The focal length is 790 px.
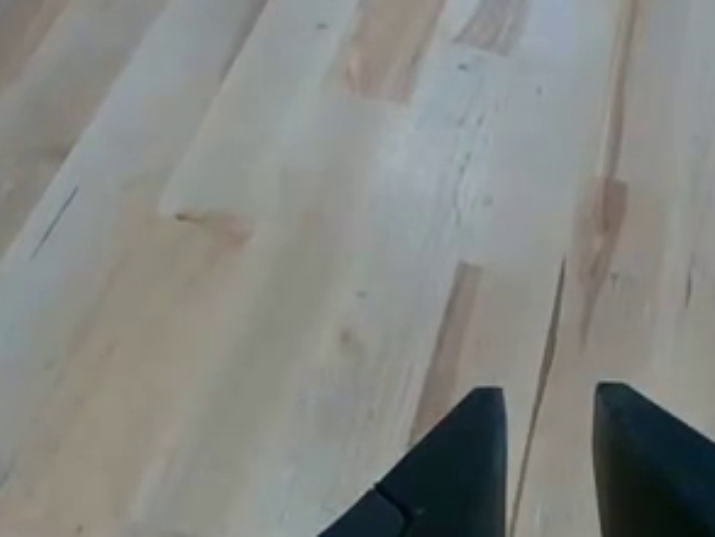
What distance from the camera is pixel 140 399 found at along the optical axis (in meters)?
0.308

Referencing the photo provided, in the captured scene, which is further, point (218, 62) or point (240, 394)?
point (218, 62)

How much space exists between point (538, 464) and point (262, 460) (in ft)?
0.330

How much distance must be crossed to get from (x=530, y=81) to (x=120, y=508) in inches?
10.41

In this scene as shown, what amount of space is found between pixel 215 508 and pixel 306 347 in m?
0.068

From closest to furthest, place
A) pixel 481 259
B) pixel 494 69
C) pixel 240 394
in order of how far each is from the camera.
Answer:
pixel 240 394 → pixel 481 259 → pixel 494 69

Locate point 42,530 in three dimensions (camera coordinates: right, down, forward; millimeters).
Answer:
(-104, 88, 283)

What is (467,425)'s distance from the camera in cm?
9.0

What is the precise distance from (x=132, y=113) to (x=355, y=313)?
14.5 centimetres

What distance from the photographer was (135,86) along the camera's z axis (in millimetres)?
393

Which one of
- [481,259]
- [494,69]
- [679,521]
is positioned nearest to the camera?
[679,521]

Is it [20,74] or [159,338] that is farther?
[20,74]

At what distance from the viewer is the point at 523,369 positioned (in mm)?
309

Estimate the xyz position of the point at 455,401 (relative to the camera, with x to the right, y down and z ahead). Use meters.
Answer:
(0.038, 0.051, 0.303)

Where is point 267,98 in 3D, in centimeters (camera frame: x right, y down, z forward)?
(-4.0, -7.9, 38.8)

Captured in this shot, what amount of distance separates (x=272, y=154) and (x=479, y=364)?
136mm

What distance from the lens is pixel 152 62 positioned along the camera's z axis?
1.319 feet

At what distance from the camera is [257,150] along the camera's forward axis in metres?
0.371

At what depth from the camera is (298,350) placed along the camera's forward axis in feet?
1.040

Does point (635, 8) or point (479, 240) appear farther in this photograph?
point (635, 8)

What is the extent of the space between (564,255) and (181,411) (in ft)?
0.548

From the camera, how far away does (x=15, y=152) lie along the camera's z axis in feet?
1.223

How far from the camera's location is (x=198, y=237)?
34.6 centimetres
